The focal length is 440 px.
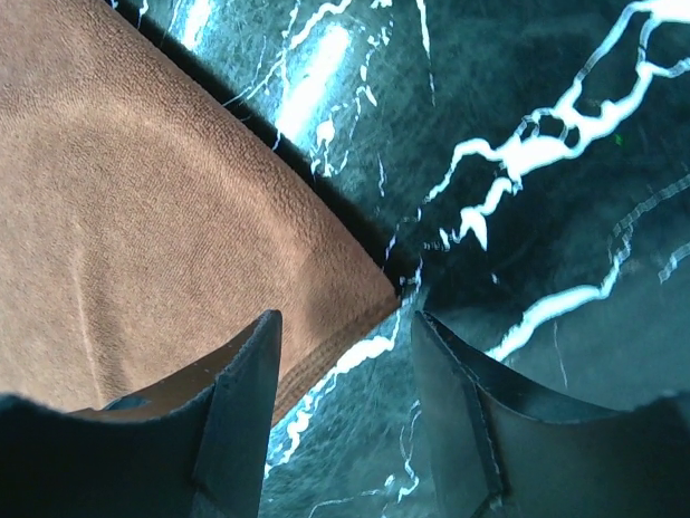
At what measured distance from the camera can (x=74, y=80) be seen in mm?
168

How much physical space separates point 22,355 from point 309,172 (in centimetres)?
23.7

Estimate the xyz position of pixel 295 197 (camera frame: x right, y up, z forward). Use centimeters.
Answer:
(-1.7, 2.1, 14.9)

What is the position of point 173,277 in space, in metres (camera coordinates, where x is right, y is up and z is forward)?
(-0.076, -0.008, 0.196)

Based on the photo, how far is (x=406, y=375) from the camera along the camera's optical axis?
0.17 meters

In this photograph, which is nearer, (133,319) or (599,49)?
(599,49)

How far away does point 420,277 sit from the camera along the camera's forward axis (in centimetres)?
15.2

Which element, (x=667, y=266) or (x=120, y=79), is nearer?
(x=667, y=266)

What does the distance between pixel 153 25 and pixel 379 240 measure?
110 millimetres

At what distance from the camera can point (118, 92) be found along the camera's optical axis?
0.16 meters

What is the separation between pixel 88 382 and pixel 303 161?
0.20 meters

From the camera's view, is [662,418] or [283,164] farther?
[283,164]

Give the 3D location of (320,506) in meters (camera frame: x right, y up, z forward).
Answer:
(-0.012, -0.126, 0.219)

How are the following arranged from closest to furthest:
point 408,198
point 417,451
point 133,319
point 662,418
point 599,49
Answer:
point 662,418
point 599,49
point 408,198
point 417,451
point 133,319

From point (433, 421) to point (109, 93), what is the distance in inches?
6.27

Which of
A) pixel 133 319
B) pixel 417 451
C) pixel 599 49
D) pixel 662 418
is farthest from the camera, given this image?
pixel 133 319

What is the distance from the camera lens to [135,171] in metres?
0.18

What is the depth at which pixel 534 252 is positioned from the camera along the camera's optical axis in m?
0.13

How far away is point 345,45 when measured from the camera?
0.13 metres

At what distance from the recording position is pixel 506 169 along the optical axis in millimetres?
128

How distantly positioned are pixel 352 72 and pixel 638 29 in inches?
2.97

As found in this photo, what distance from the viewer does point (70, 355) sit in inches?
9.74

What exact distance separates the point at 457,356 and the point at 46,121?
7.53 inches
